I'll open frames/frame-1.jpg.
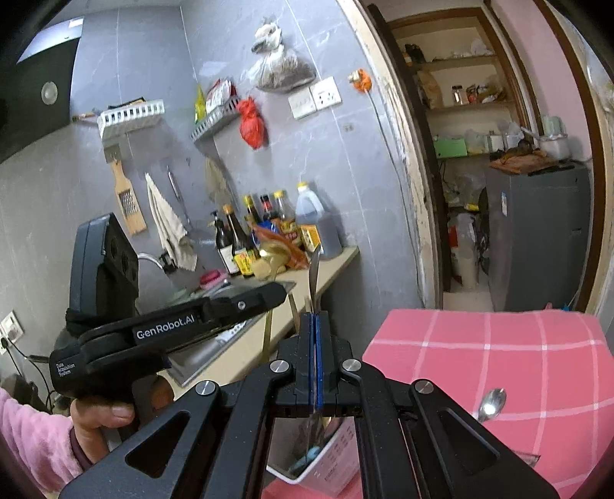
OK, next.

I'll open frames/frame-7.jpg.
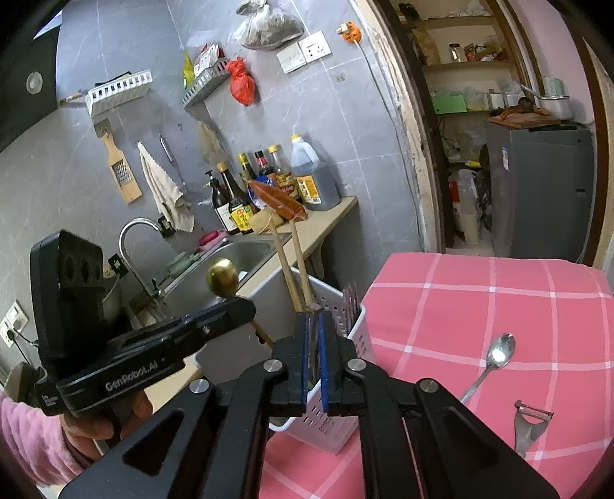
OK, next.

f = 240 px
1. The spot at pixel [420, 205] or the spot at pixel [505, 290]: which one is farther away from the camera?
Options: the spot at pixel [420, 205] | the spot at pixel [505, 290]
the spot at pixel [420, 205]
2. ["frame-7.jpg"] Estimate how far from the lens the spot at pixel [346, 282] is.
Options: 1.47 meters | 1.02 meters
1.02 meters
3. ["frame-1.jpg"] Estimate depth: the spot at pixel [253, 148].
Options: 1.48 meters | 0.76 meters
0.76 meters
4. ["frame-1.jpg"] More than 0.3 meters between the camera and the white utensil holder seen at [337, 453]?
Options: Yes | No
No
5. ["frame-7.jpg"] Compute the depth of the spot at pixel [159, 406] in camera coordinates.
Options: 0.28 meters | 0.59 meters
0.28 meters
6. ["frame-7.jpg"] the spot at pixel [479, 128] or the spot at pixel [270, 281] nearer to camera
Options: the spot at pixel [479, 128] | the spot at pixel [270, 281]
the spot at pixel [270, 281]
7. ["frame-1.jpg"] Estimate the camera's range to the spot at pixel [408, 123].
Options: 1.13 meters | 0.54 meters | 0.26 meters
0.54 meters
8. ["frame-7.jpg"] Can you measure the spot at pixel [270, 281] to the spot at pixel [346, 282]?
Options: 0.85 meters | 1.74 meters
0.85 meters
